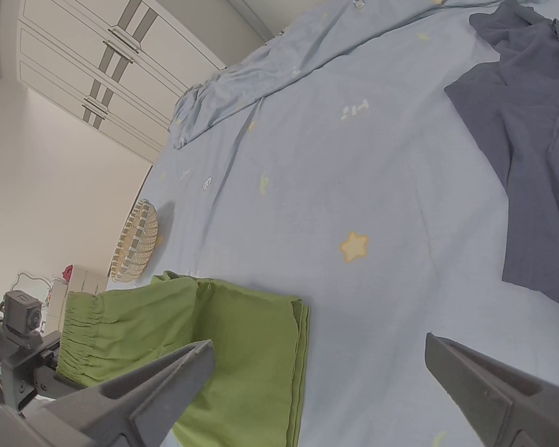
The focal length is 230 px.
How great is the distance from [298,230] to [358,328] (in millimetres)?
153

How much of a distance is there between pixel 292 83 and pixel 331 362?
60.5 centimetres

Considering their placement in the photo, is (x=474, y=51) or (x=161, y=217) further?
(x=161, y=217)

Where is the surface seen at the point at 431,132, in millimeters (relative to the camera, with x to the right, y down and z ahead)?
(186, -118, 236)

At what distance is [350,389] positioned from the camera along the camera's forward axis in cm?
18.3

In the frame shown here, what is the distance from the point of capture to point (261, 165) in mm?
449

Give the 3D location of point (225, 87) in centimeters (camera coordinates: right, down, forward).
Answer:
(-20.1, -47.9, 74.6)

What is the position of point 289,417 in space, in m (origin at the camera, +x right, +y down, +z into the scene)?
(0.004, 0.213, 0.203)

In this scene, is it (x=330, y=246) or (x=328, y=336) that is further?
(x=330, y=246)

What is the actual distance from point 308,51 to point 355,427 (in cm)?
70.4

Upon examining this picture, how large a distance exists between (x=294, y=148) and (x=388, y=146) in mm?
178

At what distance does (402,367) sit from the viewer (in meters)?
0.162

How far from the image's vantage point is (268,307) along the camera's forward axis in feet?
0.861

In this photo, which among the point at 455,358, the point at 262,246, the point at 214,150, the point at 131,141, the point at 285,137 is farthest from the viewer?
the point at 131,141

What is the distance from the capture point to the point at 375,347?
18.6 centimetres

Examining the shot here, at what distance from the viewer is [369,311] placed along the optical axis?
20.5 cm

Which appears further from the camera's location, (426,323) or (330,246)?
(330,246)

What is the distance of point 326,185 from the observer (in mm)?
314

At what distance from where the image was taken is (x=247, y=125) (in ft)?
1.911

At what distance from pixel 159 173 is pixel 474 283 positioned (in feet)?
3.954

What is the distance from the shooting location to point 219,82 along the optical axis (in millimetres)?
815

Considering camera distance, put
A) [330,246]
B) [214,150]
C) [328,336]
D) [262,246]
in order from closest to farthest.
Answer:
[328,336], [330,246], [262,246], [214,150]

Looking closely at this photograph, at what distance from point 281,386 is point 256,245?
0.203m
